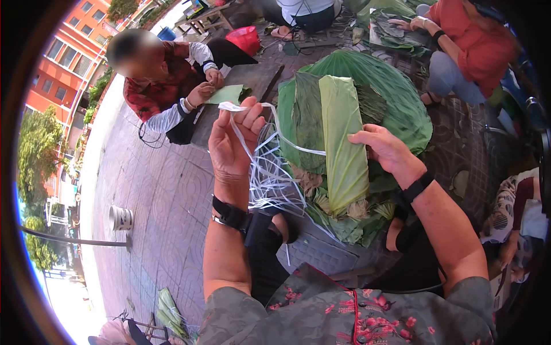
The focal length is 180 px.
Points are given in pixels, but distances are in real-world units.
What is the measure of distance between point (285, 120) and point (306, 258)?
633 millimetres

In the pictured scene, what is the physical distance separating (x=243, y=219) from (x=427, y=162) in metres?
0.887

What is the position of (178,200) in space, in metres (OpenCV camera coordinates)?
(-0.778, 0.194, 1.110)

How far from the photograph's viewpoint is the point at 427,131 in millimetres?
334

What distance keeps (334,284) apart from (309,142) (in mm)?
364

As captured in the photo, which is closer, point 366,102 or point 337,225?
point 366,102

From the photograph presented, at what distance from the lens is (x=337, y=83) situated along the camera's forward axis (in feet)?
1.130

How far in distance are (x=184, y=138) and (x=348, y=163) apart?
2.313 feet

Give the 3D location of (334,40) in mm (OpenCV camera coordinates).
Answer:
(371, -1004, 1005)

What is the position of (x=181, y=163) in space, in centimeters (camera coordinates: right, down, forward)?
(-77.8, -7.6, 117.3)

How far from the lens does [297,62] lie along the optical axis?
1.029m

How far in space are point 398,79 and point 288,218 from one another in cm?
73.2

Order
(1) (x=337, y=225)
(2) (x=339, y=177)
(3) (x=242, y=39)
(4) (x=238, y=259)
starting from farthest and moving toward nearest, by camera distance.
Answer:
(3) (x=242, y=39), (1) (x=337, y=225), (2) (x=339, y=177), (4) (x=238, y=259)

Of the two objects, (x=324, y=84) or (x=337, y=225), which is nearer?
(x=324, y=84)

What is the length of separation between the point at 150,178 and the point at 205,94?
124.4cm

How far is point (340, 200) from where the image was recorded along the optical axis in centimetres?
33.8

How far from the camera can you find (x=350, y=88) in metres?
0.336

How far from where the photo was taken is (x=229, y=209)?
28.9cm

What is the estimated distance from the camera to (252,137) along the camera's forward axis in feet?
1.006

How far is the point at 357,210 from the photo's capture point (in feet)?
1.042

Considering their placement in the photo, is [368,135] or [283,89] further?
[283,89]

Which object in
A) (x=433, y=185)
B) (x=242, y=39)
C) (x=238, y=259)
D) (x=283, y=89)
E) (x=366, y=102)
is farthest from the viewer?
(x=242, y=39)

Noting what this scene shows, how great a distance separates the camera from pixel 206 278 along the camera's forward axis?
0.897ft
